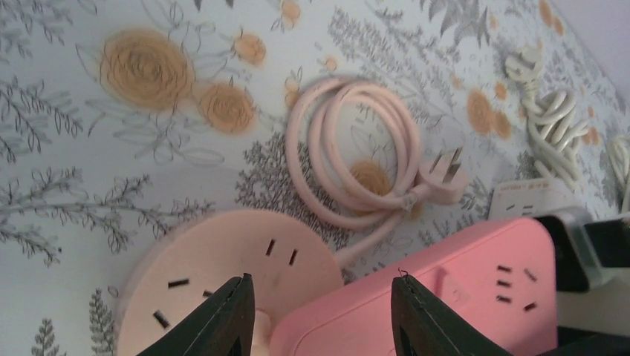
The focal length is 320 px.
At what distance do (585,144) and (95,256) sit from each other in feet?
1.940

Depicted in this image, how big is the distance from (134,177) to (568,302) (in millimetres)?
235

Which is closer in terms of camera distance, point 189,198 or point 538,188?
point 189,198

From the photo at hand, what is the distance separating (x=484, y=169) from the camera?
304 millimetres

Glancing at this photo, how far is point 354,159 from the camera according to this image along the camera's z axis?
21.8 cm

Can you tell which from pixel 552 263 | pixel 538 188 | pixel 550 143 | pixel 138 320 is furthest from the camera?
pixel 550 143

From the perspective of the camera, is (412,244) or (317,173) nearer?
(317,173)

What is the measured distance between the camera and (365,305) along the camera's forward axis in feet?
0.383

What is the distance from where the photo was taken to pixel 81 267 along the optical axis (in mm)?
130

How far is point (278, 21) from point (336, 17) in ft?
0.160

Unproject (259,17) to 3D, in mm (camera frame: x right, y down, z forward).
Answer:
(-34, -95, 191)

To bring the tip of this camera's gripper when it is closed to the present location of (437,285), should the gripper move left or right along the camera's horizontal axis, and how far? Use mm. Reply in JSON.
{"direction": "right", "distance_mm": 45}

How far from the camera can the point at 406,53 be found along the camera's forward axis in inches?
10.35

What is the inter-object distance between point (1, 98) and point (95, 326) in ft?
0.318

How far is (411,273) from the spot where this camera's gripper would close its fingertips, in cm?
4.6

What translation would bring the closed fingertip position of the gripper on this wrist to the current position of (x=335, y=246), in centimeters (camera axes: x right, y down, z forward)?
(1.0, 0.9, 10.4)

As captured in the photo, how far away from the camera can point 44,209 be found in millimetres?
126

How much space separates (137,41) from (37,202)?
0.083 m

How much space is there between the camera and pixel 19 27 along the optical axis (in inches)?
5.07

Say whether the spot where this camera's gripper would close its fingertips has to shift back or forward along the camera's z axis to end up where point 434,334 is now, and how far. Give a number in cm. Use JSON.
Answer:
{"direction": "back", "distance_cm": 3.4}

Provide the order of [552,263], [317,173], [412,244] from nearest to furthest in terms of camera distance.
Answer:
[552,263] < [317,173] < [412,244]

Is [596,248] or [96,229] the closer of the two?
[96,229]

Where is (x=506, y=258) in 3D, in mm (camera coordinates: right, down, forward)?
(83, 36, 140)

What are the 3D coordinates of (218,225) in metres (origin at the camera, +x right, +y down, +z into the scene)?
(-0.043, 0.021, 0.141)

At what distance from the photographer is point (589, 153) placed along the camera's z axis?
0.469 m

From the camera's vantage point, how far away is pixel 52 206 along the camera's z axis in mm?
127

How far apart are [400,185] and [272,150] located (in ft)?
0.322
